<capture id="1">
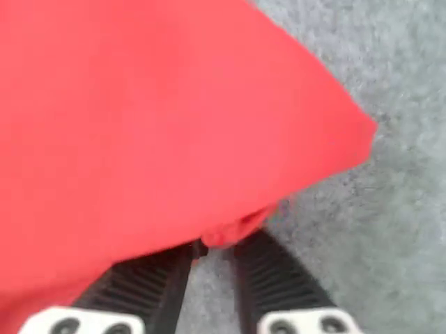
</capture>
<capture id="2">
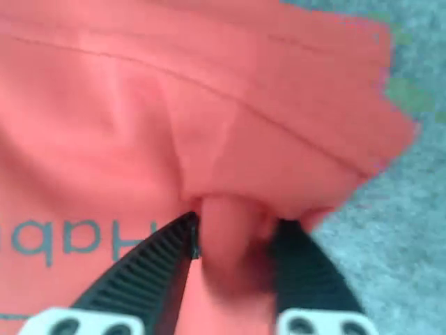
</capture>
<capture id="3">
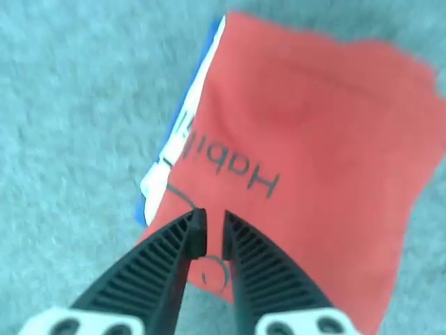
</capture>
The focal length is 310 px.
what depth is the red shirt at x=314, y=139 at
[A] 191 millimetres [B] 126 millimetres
A
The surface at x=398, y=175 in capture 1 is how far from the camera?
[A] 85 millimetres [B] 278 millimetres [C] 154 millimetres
C
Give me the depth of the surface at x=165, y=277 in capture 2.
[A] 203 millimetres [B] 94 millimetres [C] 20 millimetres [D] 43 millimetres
B
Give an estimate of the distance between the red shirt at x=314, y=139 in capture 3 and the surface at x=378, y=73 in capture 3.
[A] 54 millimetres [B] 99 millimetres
A
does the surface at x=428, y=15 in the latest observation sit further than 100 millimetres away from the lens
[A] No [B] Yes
B
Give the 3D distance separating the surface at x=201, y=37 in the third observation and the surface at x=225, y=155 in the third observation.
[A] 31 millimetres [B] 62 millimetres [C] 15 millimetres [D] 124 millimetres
D
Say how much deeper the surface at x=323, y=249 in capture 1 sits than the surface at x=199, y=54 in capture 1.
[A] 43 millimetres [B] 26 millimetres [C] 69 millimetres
B
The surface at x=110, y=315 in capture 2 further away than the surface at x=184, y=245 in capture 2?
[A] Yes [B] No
B
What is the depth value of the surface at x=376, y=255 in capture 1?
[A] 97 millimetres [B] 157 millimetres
B
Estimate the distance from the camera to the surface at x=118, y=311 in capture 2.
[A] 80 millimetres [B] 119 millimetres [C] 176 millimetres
A
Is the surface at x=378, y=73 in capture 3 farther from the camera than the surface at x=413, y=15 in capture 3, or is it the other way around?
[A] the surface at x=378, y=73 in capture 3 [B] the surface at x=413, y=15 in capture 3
B
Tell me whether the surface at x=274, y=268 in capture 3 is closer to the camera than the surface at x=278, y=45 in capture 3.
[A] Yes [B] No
A
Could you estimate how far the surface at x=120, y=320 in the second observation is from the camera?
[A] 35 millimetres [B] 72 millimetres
B
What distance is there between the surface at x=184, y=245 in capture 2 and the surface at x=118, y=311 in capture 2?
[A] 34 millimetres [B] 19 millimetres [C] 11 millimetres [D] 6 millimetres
A
